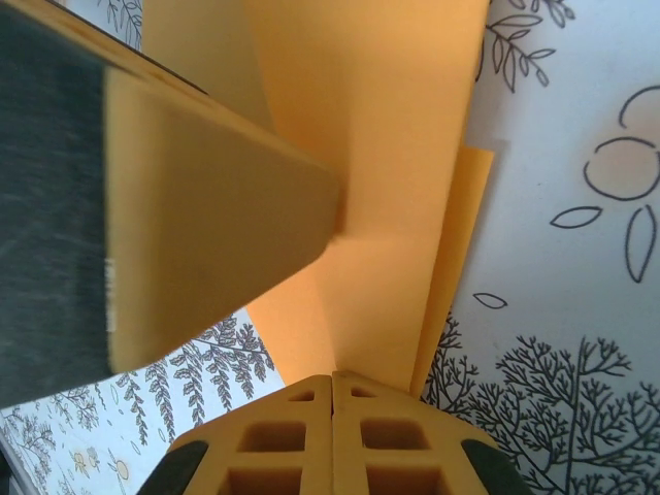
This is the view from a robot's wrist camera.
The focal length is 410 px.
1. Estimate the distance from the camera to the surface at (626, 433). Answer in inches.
2.5in
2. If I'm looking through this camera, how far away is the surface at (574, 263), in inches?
2.5in
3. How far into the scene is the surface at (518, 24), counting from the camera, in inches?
2.5in
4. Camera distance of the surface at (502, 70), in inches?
2.6in
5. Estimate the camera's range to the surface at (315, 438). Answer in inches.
2.5in
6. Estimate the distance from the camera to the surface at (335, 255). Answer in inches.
3.3in
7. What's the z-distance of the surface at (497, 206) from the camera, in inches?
2.7in
